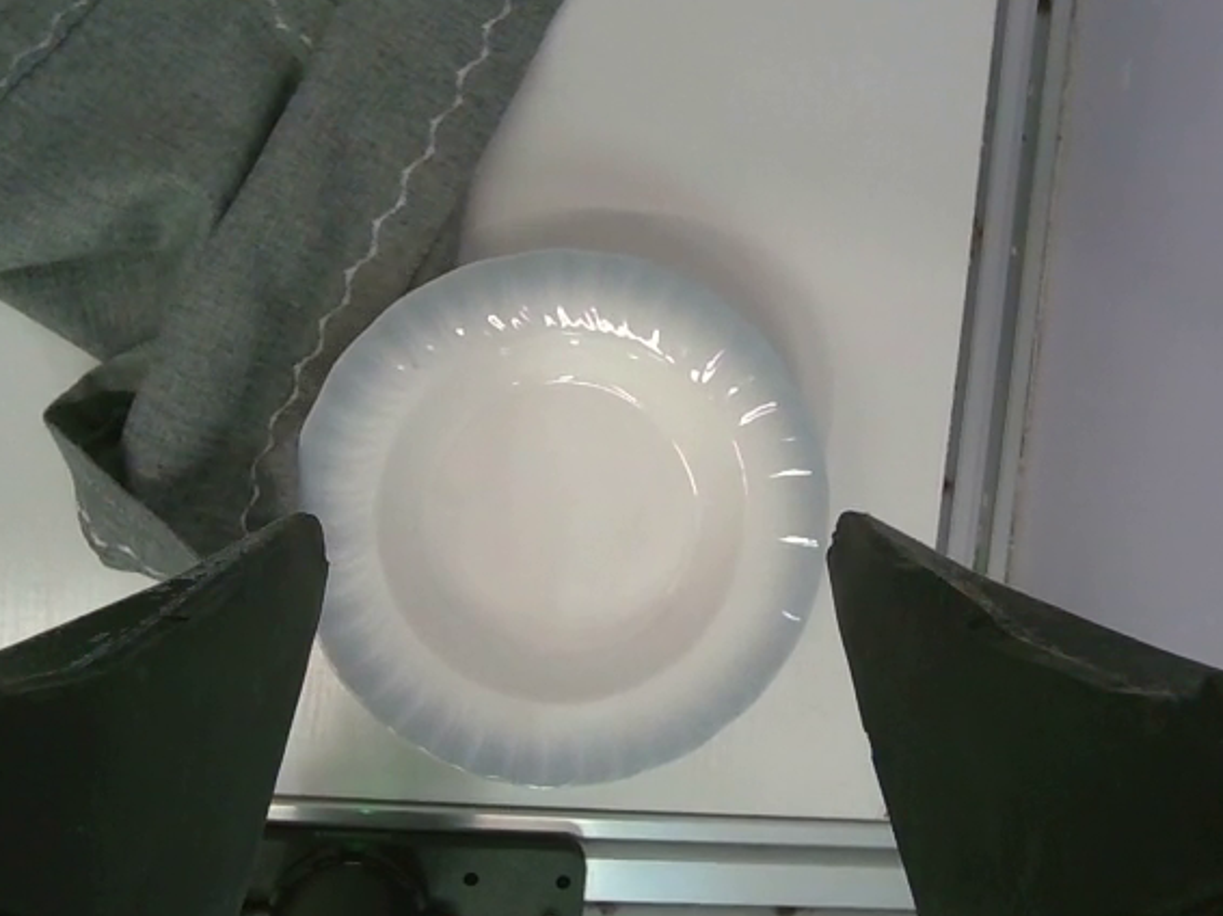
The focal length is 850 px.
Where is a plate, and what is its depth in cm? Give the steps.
Pixel: (567, 489)
Edge pixels: (532, 252), (603, 779)
Size in pixels = √((603 - 532)² + (779 - 252)²) = 532 px
Actual size ≈ 20.7 cm
Distance from the camera = focal length × actual size / size in pixels = 850 × 20.7 / 532 = 33.1 cm
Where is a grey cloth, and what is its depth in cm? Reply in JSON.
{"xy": [202, 137], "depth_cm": 33.8}
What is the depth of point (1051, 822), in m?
0.08
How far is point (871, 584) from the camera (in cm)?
12.9
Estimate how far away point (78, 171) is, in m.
0.34
